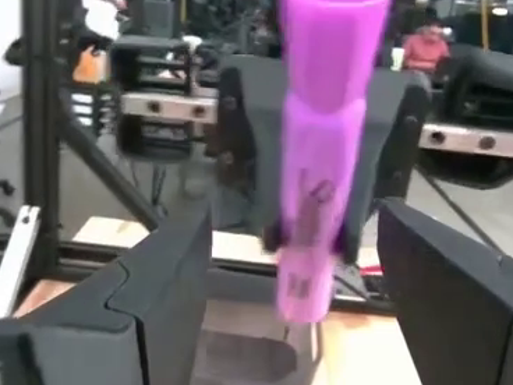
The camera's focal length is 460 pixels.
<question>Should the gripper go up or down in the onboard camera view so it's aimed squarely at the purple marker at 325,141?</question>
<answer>up</answer>
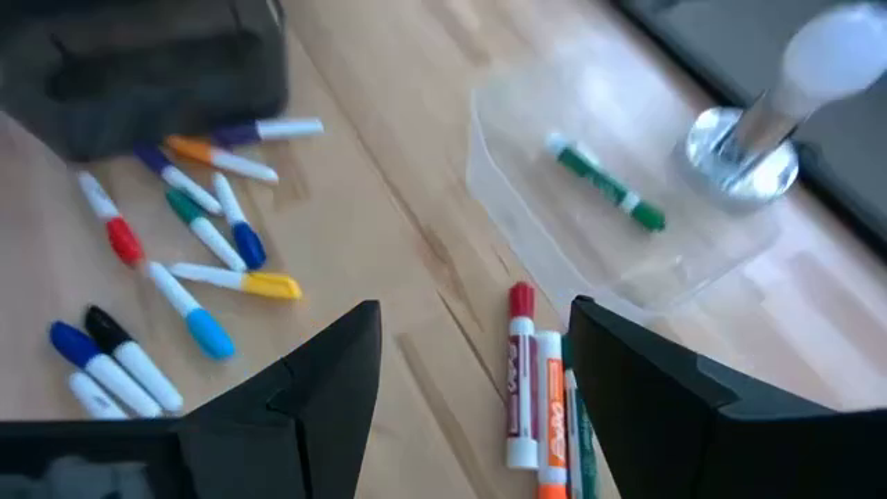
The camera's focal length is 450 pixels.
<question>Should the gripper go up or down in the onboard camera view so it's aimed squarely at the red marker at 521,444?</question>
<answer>down</answer>
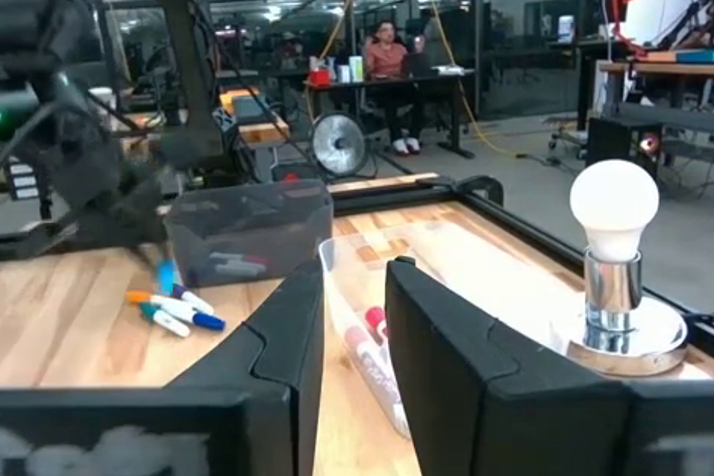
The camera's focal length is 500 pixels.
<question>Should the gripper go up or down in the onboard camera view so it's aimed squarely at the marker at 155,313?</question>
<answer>down</answer>
